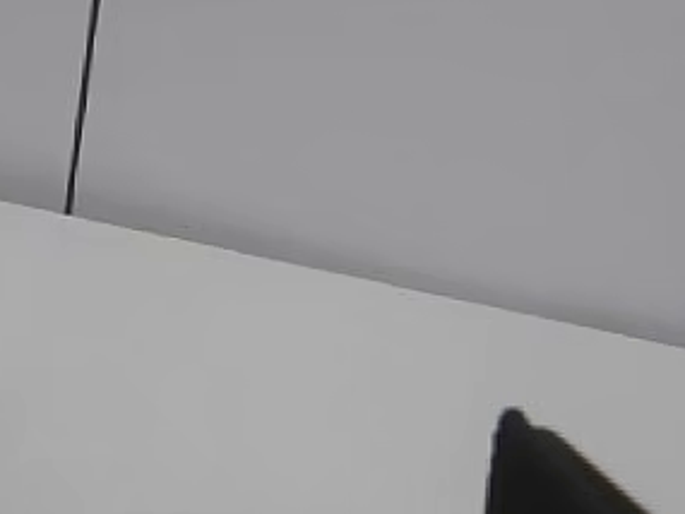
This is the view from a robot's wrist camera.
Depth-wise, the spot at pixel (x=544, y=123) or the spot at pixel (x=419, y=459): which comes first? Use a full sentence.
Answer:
Looking at the spot at pixel (x=544, y=123) and the spot at pixel (x=419, y=459), the camera sits closer to the spot at pixel (x=419, y=459).
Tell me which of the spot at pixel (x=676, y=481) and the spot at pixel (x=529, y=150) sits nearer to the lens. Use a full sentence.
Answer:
Of the spot at pixel (x=676, y=481) and the spot at pixel (x=529, y=150), the shallower in depth is the spot at pixel (x=676, y=481).
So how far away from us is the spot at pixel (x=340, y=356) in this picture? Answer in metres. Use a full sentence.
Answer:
From the viewpoint of this photo, the spot at pixel (x=340, y=356) is 0.593 m away.
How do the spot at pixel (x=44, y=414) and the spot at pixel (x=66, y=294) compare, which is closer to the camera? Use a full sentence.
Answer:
Of the two, the spot at pixel (x=44, y=414) and the spot at pixel (x=66, y=294), the one nearest the camera is the spot at pixel (x=44, y=414).
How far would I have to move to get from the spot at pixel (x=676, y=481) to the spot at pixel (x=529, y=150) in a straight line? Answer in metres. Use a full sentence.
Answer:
Measured point to point, the spot at pixel (x=676, y=481) and the spot at pixel (x=529, y=150) are 0.196 m apart.
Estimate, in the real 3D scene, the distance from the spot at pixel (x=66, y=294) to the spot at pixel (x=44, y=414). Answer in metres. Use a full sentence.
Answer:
The spot at pixel (x=44, y=414) lies at a distance from the spot at pixel (x=66, y=294) of about 0.098 m.
